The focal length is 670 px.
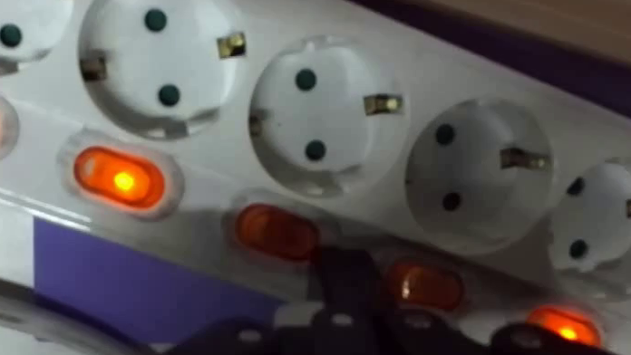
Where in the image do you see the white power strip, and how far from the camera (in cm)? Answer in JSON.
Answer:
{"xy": [198, 61], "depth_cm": 15.9}

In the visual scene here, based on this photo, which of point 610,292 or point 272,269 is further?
point 610,292

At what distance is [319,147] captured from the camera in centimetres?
17.0

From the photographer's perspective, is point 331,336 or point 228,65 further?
point 228,65

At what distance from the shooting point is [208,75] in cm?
16.1

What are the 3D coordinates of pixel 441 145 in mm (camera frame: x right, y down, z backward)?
(32, -8, -178)

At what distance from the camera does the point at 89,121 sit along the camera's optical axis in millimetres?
146

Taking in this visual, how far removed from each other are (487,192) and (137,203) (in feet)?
0.300

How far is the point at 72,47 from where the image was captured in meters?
0.143

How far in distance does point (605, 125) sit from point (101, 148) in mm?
122

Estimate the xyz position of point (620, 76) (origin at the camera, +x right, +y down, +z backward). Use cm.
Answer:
(8.9, -2.9, -21.3)

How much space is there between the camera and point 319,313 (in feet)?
0.429

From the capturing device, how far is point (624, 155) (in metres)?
0.178

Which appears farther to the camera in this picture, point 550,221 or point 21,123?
point 550,221

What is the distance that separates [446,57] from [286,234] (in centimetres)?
5.7

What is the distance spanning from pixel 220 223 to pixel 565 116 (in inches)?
3.44

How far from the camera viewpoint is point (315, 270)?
0.160 meters

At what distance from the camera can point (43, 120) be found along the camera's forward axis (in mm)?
145
